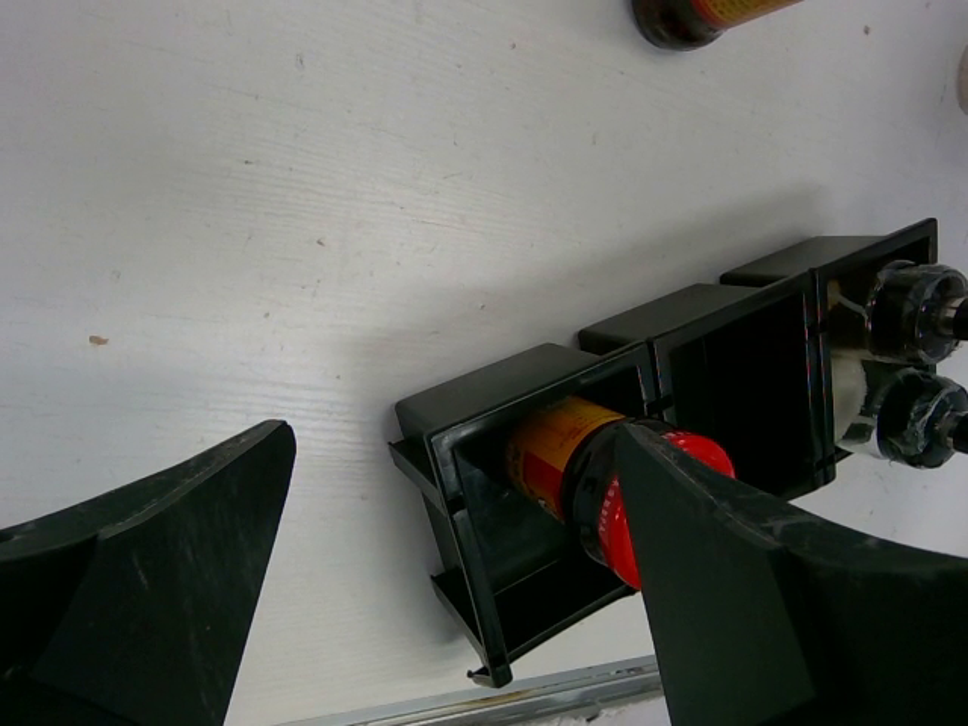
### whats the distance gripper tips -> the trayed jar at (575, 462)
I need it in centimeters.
11.2 cm in a straight line.

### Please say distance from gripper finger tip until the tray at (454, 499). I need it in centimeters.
It measures 11.3 cm.

